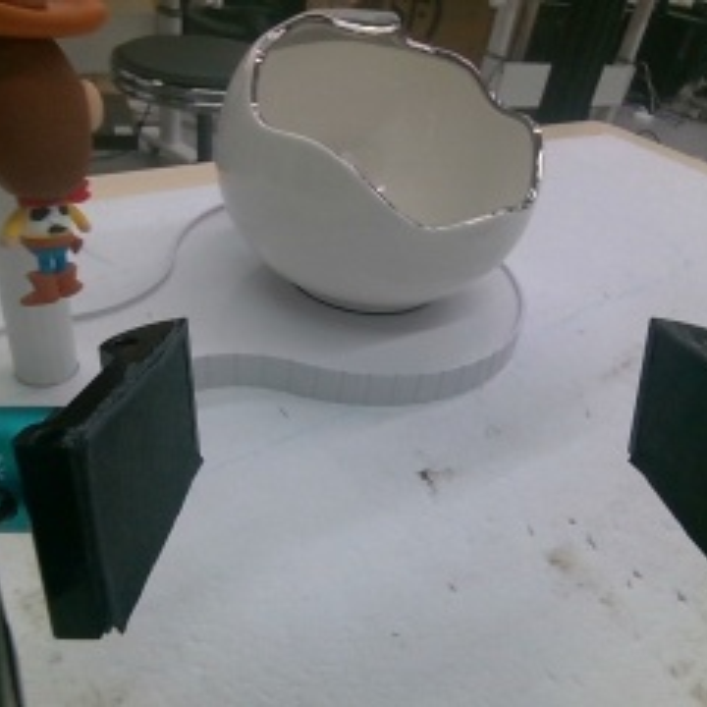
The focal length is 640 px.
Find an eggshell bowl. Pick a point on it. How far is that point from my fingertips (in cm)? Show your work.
Where the fingertips would meet: at (414, 396), depth ≈ 11.4 cm
Eggshell bowl: at (352, 198), depth ≈ 22.3 cm
Forward = object depth - fingertip depth = 22.3 - 11.4 = 10.9 cm
Right of the fingertips ≈ -1.2 cm
Down from the fingertips ≈ -6.2 cm
Straight-line distance = sqrt(forward^2 + right^2 + down^2) = sqrt(10.9^2 + (-1.2)^2 + (-6.2)^2) = 12.6 cm
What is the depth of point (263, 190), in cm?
23.6
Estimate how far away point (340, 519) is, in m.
0.206
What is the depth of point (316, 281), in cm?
25.8
